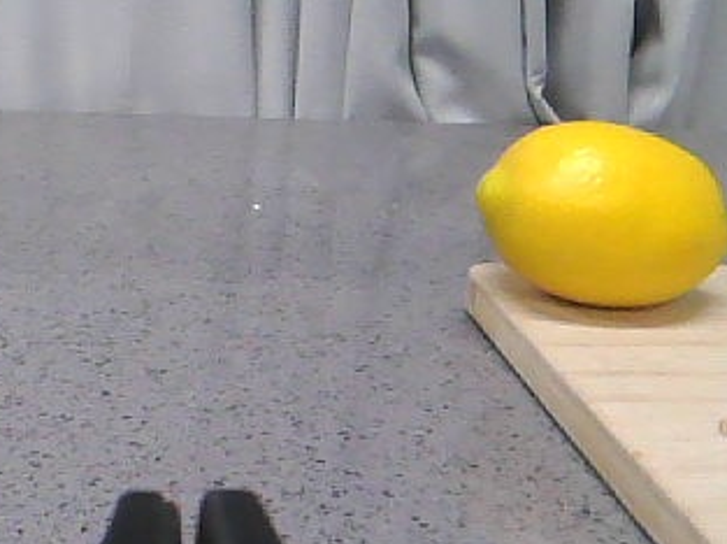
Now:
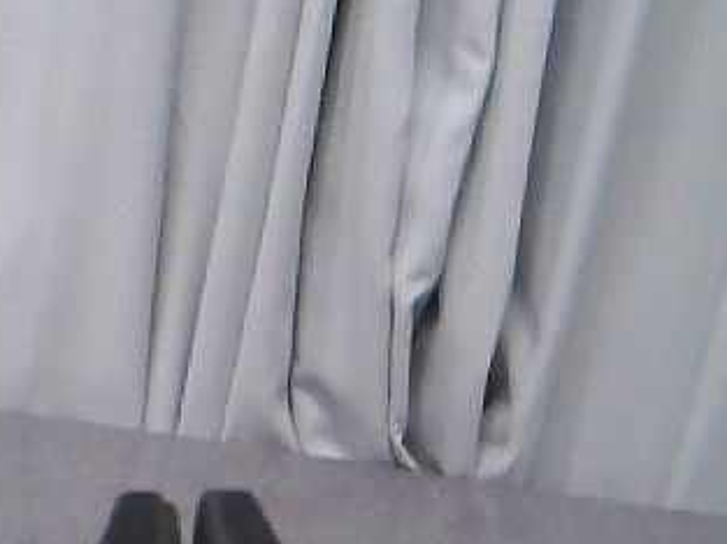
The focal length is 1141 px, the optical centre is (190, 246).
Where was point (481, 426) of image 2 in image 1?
[631, 67]
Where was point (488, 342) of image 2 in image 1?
out of view
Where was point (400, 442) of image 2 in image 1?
[540, 95]
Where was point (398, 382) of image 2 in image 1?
[532, 27]
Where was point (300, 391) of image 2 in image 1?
[423, 57]
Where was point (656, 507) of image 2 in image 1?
out of view
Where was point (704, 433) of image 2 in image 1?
out of view
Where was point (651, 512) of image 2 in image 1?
out of view
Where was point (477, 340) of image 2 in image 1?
out of view
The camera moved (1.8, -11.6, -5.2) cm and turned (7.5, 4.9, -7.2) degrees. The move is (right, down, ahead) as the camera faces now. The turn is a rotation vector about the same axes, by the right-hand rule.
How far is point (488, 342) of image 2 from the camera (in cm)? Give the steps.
Same point in image 1: out of view, so can't triangulate
Depth by eye ≈ 82.8 cm
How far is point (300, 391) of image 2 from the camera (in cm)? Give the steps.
Same point in image 1: (423, 57)
Lens distortion: small
Corrected for the turn = (423, 57) rotated by (-7.5, -4.9, 7.2) degrees = (333, 233)
Disparity in y = 233 - 391 = -158 px
Pixels from centre = 233 - 246 = -13 px
Depth = (focal length * move down - pixels from centre * move ahead) / disparity = (1141 * (-11.6) - (-13) * (-5.2)) / (-158) = (-13235.6 - 67.6) / (-158) = -13303.2 / (-158) = 84.2 cm
